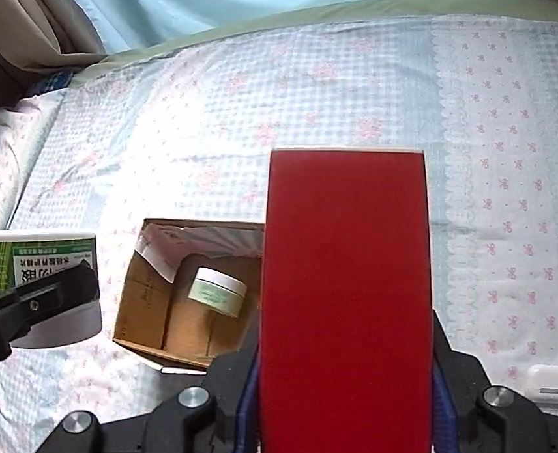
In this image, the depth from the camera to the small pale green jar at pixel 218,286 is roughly 47 centimeters.
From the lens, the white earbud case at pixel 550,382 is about 32 centimeters away.
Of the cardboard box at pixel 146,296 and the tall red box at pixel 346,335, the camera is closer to the tall red box.
